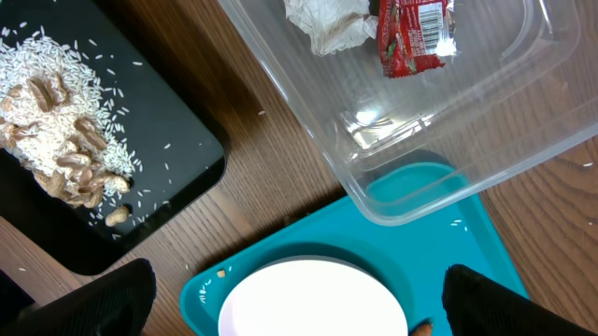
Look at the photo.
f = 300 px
Input: Going to the red wrapper and then back again, does the gripper move rightward first, in the camera's view?
Output: yes
Input: To slide the red wrapper toward the centre of the photo, which side of it should you push on, right or left?
Output: right
